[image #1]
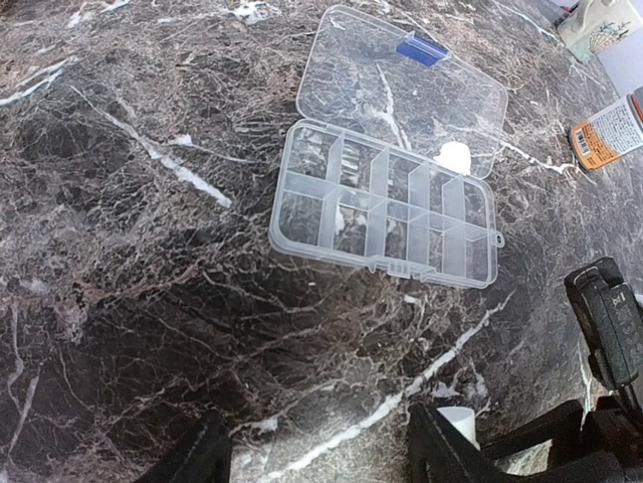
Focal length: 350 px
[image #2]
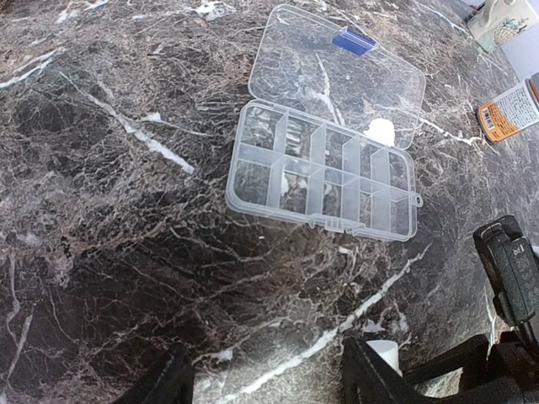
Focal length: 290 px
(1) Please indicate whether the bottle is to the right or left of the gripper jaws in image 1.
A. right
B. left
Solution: A
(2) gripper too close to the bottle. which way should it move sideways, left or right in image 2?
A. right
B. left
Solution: B
